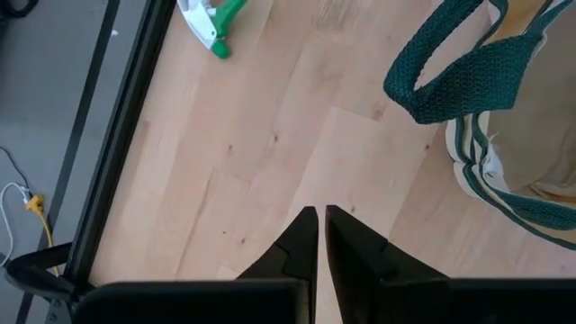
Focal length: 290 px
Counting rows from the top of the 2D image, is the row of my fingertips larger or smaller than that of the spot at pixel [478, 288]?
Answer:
The row number is smaller for the fingertips.
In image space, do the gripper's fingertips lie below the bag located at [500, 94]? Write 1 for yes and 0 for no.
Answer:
1.
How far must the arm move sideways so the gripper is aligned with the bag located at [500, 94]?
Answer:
Should be 6.4 centimetres to the right.
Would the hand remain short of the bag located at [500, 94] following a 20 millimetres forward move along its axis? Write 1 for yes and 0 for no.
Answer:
0
